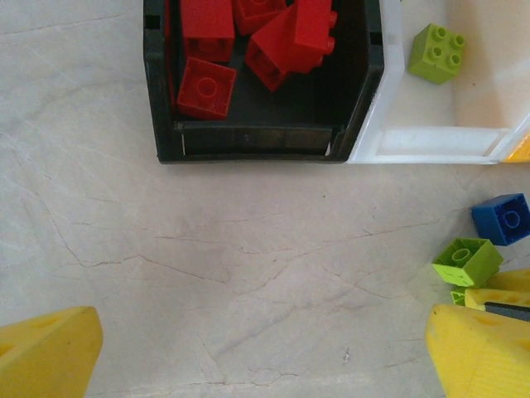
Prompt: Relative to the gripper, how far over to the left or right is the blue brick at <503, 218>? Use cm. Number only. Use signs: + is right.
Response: 18.3

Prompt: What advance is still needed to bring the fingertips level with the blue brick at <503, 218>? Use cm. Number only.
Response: 14.4

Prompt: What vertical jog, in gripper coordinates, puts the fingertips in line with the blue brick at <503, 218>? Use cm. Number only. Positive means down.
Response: 4.7

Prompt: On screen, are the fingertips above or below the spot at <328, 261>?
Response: below

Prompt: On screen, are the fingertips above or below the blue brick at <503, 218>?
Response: below

